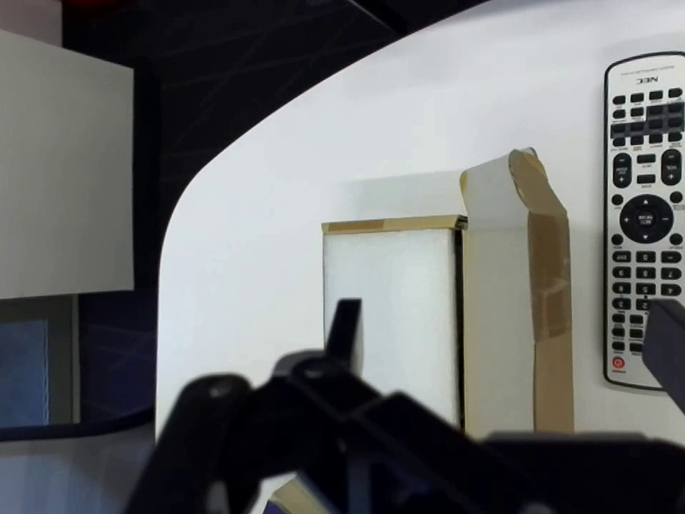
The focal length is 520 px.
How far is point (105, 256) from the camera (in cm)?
167.7
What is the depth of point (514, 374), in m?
0.305
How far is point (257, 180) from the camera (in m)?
0.508
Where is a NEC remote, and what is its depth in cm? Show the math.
Location: (647, 221)
Edge pixels: (646, 388), (648, 53)
Apparent span = sqrt((648 - 646)**2 + (388 - 53)**2) = 335 px
True span ~ 20.5 cm
Distance = focal length * true span / apparent span = 520 * 20.5 / 335 = 31.8 cm
